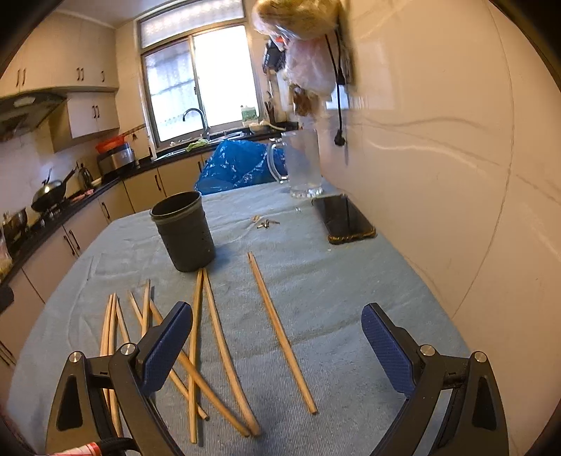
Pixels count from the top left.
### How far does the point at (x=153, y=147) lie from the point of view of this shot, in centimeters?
The point at (x=153, y=147) sits about 155 centimeters away.

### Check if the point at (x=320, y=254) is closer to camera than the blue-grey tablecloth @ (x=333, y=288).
No

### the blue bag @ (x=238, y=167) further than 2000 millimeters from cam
No

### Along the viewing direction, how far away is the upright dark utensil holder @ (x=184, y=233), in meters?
Estimated at 0.27 meters.

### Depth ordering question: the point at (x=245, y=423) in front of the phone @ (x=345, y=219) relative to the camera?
Yes

